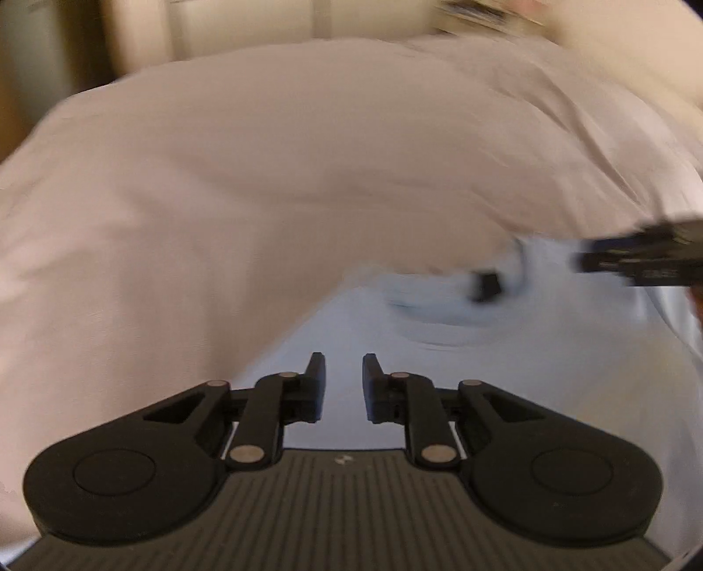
- Please compute the straight-line distance between the spot at pixel (96, 202) and the spot at pixel (391, 290). [centimeters] A rough figure will do. Leave out the unit.
= 34
- Give me the direct distance from the spot at pixel (248, 433) to the spot at pixel (70, 190). [centimeters] A rough figure will do. Leave out the unit.
= 44
- I want to know how far the spot at pixel (328, 257) is from the spot at pixel (607, 183). [centimeters] A rough figure will do. Leave out the unit.
= 49
- How do the spot at pixel (391, 290) and the spot at pixel (528, 210) compare, which is closer to the camera?
= spot at pixel (391, 290)
- What's the z-distance of the spot at pixel (328, 257) from the camera, in centimeters? A rough figure will do. Leave out the unit.
= 29
- Could you figure out which of the spot at pixel (248, 433) and the spot at pixel (96, 202) is farther away?
= spot at pixel (96, 202)
